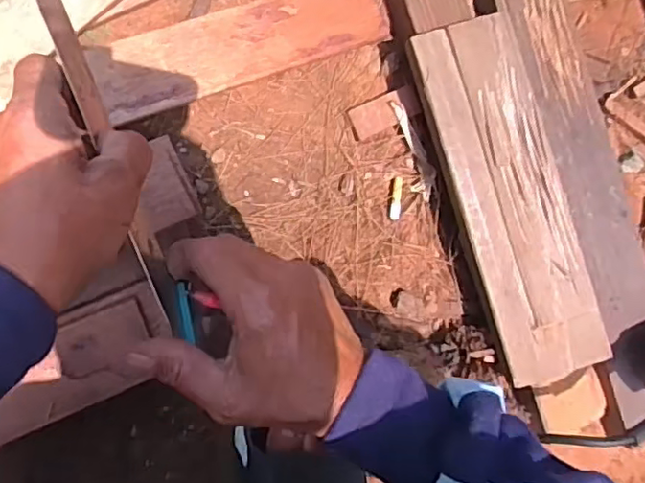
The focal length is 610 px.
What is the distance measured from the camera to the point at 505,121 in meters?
0.523

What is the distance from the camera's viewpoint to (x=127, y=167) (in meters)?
0.250

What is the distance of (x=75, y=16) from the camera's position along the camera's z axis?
17.84 inches

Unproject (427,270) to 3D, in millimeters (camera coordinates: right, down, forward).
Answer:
(93, 25, 566)

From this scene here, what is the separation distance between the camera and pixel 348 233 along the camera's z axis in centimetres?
55.0

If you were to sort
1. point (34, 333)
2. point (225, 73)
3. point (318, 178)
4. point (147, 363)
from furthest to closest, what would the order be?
point (318, 178), point (225, 73), point (147, 363), point (34, 333)

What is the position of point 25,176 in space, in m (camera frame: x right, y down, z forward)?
(-0.115, -0.025, 0.222)

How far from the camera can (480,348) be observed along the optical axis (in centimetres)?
54.4

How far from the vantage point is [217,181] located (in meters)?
0.525

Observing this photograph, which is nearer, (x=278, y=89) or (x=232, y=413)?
(x=232, y=413)

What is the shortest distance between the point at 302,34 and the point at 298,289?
301mm

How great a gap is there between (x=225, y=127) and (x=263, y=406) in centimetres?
30.0

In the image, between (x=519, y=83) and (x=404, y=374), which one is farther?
(x=519, y=83)

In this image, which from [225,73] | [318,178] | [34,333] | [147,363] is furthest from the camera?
[318,178]

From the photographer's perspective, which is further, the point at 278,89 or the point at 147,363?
the point at 278,89

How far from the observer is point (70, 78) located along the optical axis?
0.263 metres

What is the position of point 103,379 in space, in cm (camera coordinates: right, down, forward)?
(-17.0, 10.6, 46.4)

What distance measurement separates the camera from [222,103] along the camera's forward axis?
1.719 ft

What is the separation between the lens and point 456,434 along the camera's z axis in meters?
0.292

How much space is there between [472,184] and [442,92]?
0.081 m

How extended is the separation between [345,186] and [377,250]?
65 mm

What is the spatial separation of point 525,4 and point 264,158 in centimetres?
26.8

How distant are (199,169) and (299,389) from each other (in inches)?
10.95
